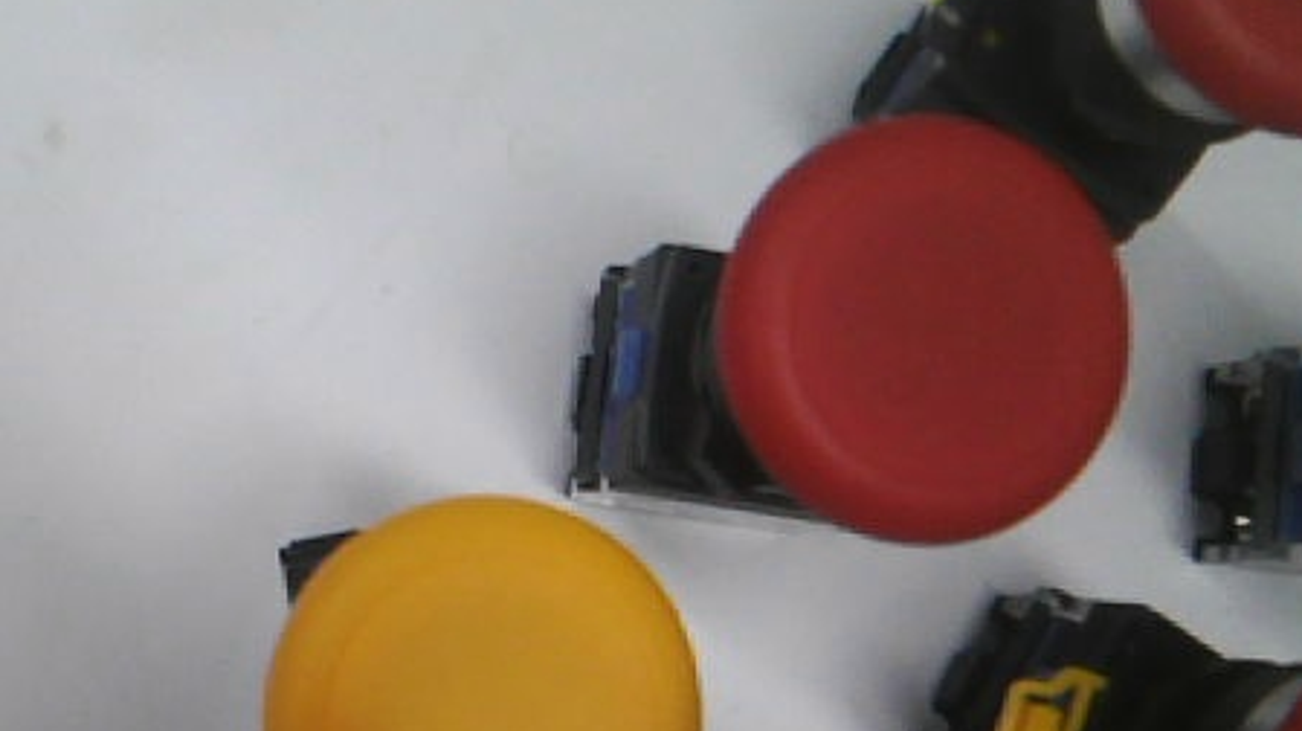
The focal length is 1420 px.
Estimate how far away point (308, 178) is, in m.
0.20
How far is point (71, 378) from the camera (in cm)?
19.0
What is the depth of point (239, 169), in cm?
19.4
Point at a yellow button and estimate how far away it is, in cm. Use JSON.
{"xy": [482, 683], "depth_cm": 12.0}
